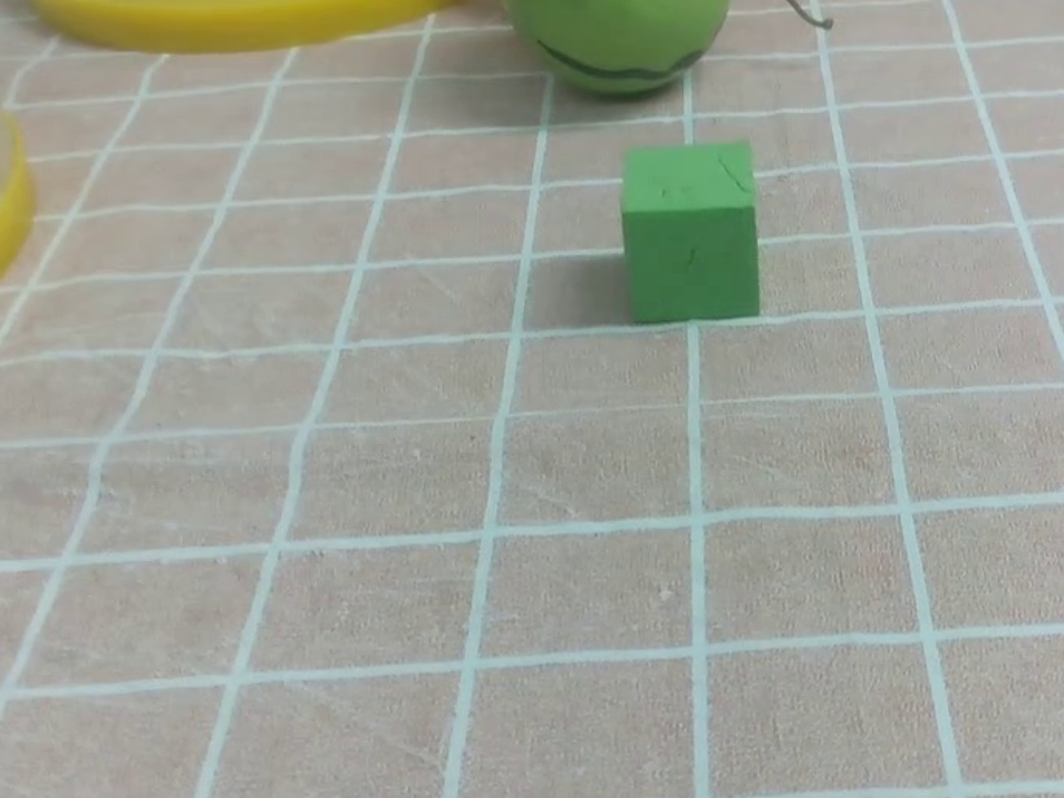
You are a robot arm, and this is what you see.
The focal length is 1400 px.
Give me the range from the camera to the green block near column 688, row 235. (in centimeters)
~36.8 cm.
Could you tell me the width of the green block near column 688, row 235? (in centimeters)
~3.5 cm.
